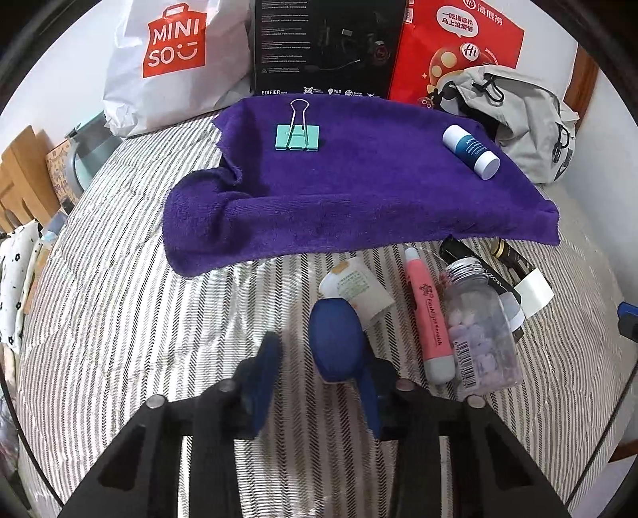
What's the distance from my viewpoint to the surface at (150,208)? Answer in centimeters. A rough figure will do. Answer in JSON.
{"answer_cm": 18}
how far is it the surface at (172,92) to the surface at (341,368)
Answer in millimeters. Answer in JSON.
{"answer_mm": 362}
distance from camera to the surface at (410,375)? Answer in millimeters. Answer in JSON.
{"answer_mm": 120}
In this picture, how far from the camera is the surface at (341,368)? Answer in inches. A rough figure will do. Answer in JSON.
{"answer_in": 4}
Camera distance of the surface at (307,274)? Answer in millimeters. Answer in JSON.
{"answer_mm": 150}
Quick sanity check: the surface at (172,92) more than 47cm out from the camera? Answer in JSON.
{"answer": false}
